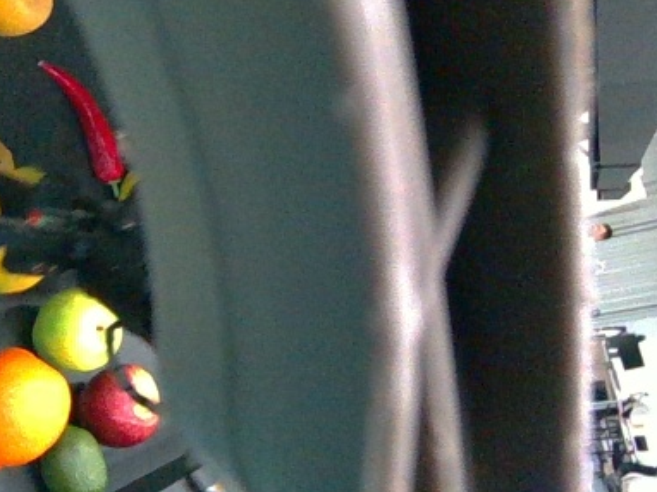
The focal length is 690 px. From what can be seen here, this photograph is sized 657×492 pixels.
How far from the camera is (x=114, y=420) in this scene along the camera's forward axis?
1.820 ft

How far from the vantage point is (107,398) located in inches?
21.86

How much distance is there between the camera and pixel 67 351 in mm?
521

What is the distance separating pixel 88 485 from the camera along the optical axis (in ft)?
1.77

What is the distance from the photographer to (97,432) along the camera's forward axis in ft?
1.82
